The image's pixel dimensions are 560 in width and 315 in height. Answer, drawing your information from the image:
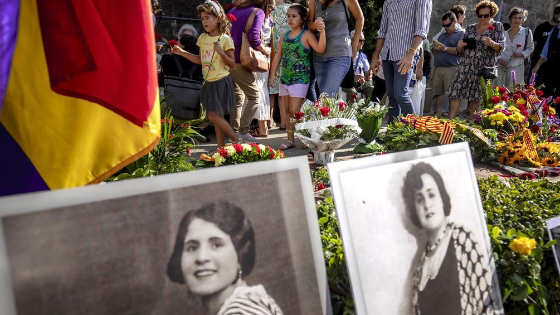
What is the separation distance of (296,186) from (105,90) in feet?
2.58

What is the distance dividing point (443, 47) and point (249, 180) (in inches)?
251

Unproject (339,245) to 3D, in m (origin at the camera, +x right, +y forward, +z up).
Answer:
(0.23, 1.82, -0.35)

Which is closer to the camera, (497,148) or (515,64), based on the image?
(497,148)

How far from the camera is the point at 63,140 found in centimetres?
161

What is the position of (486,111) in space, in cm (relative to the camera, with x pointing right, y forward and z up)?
(210, 464, 46)

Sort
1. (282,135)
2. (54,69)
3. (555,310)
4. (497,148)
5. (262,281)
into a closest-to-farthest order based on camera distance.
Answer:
(262,281), (54,69), (555,310), (497,148), (282,135)

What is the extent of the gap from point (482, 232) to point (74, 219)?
54.5 inches

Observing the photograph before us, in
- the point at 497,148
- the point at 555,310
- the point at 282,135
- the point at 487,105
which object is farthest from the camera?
the point at 282,135

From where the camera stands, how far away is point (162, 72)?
5145 mm

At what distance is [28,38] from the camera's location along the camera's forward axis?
5.23 feet

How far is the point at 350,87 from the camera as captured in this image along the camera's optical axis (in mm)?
5217

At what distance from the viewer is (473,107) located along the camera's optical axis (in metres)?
6.69

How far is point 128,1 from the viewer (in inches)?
63.1

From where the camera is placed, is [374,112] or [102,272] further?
[374,112]

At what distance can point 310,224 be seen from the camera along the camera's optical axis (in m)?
1.32

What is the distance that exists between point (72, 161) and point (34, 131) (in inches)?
6.4

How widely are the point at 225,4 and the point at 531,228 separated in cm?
929

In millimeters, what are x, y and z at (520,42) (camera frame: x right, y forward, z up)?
(3729, 7059, 1786)

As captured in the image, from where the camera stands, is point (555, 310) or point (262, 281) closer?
point (262, 281)

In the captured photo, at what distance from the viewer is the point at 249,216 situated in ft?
4.01

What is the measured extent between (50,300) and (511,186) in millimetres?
2552

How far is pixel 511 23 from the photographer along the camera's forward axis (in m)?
7.28
